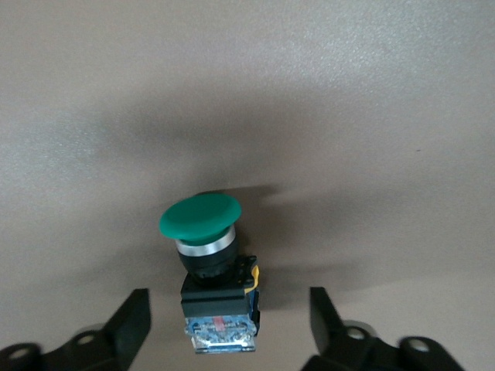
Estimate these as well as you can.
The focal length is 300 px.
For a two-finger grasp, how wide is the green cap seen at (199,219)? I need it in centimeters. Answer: roughly 3.9 centimeters
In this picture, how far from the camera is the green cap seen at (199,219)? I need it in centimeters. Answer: Somewhere near 14.0 centimeters.
